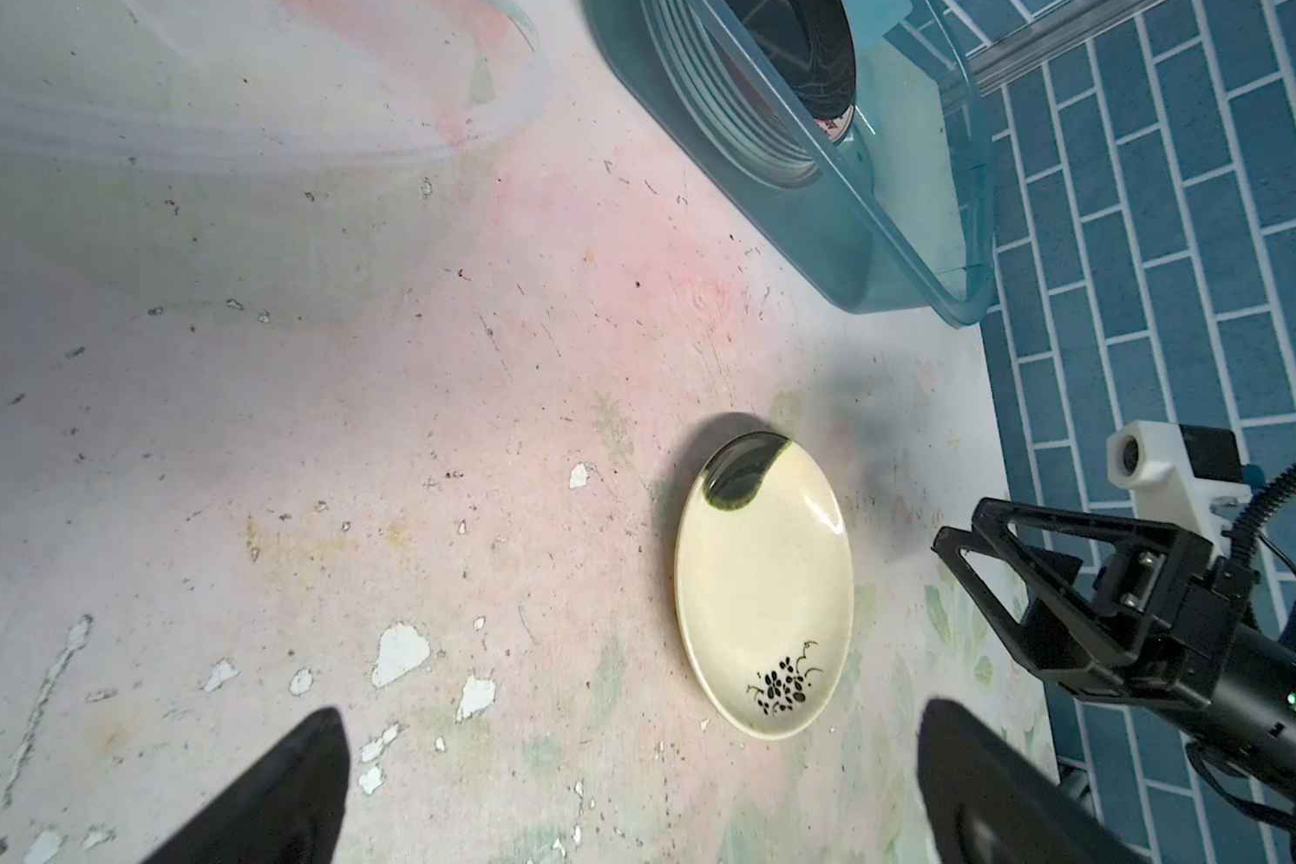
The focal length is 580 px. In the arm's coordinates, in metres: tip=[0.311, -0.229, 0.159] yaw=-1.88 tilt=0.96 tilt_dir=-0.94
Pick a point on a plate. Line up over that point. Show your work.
Plate: pixel (766, 584)
Where the gripper would land: (349, 639)
Gap right in the picture ≈ 0.224 m
Gap up in the picture ≈ 0.011 m
Picture right, in the arm's axes = (cos(yaw), sin(yaw)) = (cos(-1.88), sin(-1.88)) = (-0.304, -0.953)
Picture up, in the arm's axes = (-sin(yaw), cos(yaw)) = (0.953, -0.304)
Move = gap right * picture right + gap up * picture up = 0.224 * (-0.304, -0.953) + 0.011 * (0.953, -0.304) = (-0.058, -0.217) m
New position = tip + move = (0.311, -0.229) + (-0.058, -0.217) = (0.253, -0.446) m
Distance to move = sqrt((-0.058)^2 + (-0.217)^2) = 0.225 m
Lined up already (within 0.02 m)? 0.225 >= 0.02, so no
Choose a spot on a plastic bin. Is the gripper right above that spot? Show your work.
Plastic bin: pixel (742, 124)
Where the gripper would land: (349, 639)
Gap right in the picture ≈ 0.170 m
Gap up in the picture ≈ 0.250 m
Picture right, in the arm's axes = (cos(yaw), sin(yaw)) = (cos(-1.88), sin(-1.88)) = (-0.304, -0.953)
Picture up, in the arm's axes = (-sin(yaw), cos(yaw)) = (0.953, -0.304)
Move = gap right * picture right + gap up * picture up = 0.170 * (-0.304, -0.953) + 0.250 * (0.953, -0.304) = (0.187, -0.238) m
New position = tip + move = (0.311, -0.229) + (0.187, -0.238) = (0.498, -0.467) m
Distance to move = sqrt(0.187^2 + (-0.238)^2) = 0.303 m
Lined up (within 0.02 m)? 0.303 >= 0.02, so no
